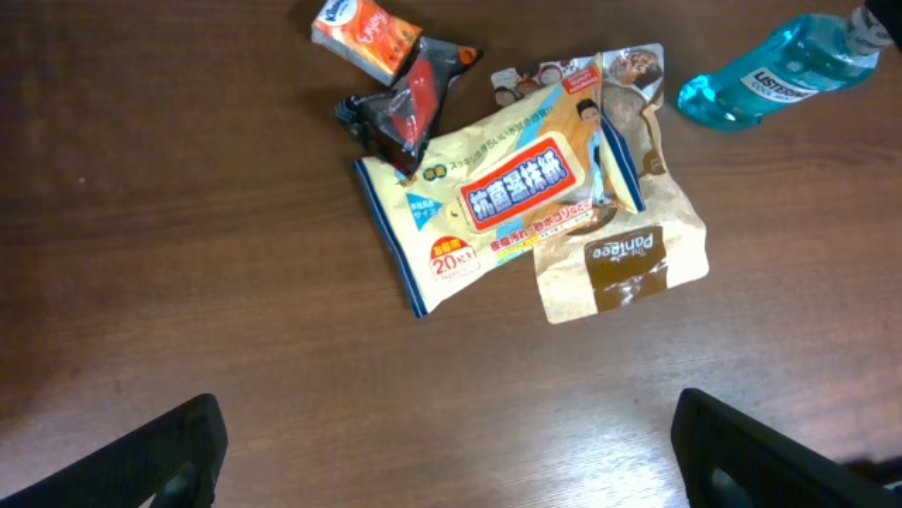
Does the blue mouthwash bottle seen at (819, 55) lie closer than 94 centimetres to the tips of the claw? Yep.
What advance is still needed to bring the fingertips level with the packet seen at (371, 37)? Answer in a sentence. In the pointing direction, the distance still to close between the jaws and the packet seen at (371, 37) is 32.6 centimetres.
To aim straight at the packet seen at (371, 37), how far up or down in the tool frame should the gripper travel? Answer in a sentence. Seen from the wrist camera, the packet seen at (371, 37) sits off the gripper axis vertically, at 6.8 centimetres up.
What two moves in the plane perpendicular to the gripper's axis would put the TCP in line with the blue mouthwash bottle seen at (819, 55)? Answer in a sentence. The sideways and vertical offset from the gripper's axis to the blue mouthwash bottle seen at (819, 55) is 26.7 centimetres right and 5.7 centimetres up.
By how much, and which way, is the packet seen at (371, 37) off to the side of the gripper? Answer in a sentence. The side offset from the fingertips to the packet seen at (371, 37) works out to 6.3 centimetres left.
